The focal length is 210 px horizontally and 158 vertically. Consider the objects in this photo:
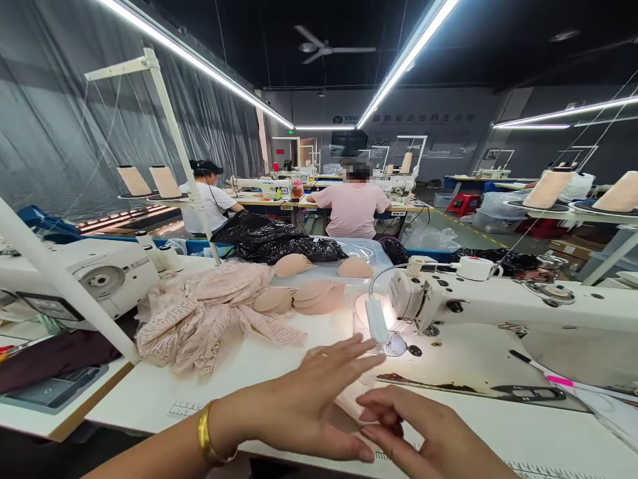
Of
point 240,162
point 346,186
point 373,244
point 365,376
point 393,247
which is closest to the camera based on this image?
point 365,376

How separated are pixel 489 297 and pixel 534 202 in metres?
0.38

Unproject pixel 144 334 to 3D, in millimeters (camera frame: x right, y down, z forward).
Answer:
(-310, 224, 355)

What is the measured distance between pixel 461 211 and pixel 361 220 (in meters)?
3.47

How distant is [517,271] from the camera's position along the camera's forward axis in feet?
1.97

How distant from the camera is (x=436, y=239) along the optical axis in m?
1.73

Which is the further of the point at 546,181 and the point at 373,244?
the point at 373,244

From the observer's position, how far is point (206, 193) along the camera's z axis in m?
1.32

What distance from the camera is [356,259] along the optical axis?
69.9 cm

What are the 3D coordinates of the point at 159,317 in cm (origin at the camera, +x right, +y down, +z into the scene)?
(-31.1, 20.1, 38.9)

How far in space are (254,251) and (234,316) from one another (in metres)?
0.27

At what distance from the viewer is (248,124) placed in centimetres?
450.8

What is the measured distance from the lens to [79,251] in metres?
0.37

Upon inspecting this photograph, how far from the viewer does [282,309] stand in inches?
18.99

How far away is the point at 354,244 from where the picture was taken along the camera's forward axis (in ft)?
2.75

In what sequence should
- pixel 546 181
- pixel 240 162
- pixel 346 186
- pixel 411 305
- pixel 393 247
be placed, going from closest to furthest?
pixel 411 305 < pixel 546 181 < pixel 393 247 < pixel 346 186 < pixel 240 162

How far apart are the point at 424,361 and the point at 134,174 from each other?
36.95 inches

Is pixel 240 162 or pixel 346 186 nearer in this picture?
pixel 346 186

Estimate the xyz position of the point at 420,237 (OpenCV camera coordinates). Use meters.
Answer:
(0.849, -0.018, 1.757)

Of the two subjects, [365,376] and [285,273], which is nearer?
[365,376]

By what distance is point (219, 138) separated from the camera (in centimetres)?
376.1

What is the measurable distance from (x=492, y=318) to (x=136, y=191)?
3.060 feet

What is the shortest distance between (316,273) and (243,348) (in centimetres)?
29.9
